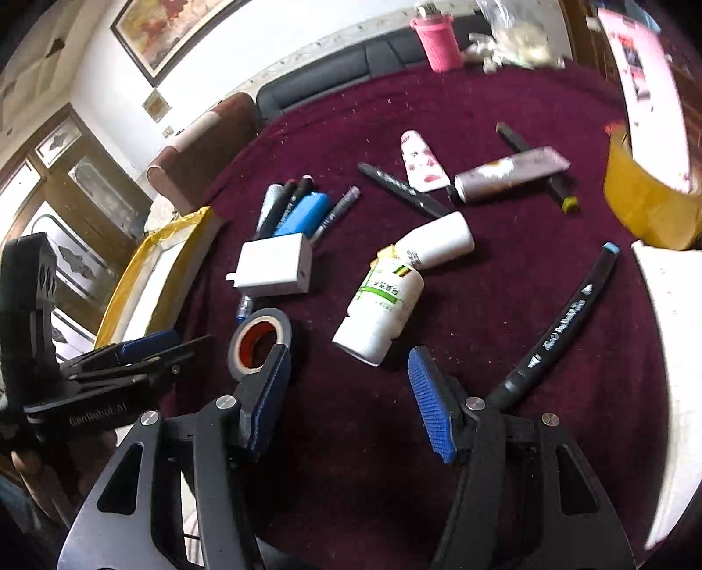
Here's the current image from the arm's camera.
As for the point at (181, 276) and the point at (524, 228), the farther away is the point at (181, 276).
The point at (152, 374) has a depth from the camera of 9.7 cm.
Checking the point at (359, 327) against the point at (321, 274), the one with less depth is the point at (359, 327).
Going straight from the point at (152, 374) to the point at (441, 276) covers 17.7 cm.
The distance from the camera to the point at (431, 323) is 15.7 cm.
The point at (441, 276) sits 17.2 cm from the camera.
